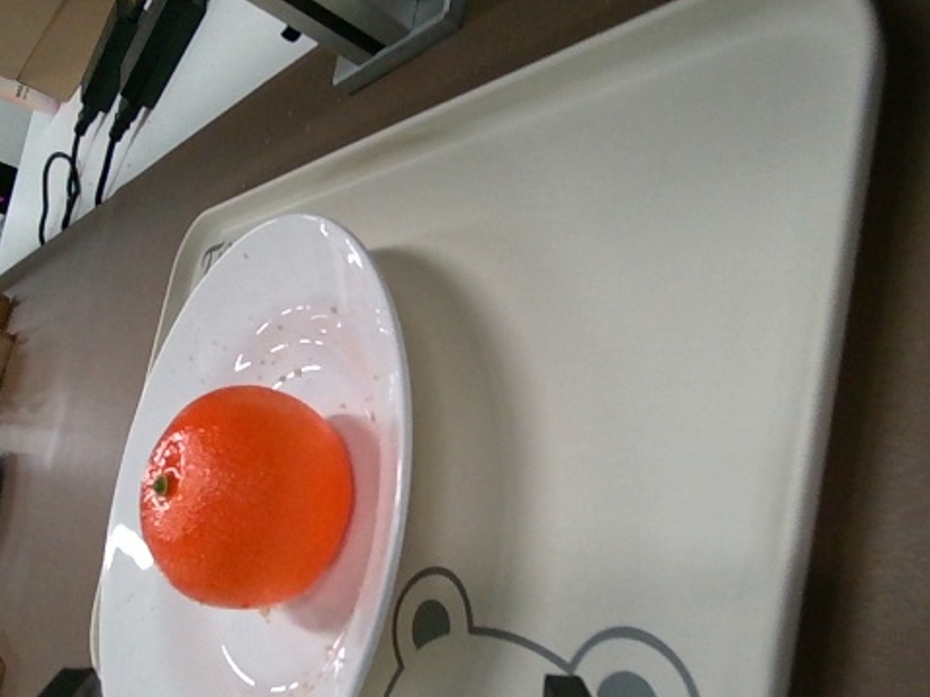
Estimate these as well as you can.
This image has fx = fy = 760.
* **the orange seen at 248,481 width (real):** 6.8cm
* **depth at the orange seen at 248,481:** 22.5cm
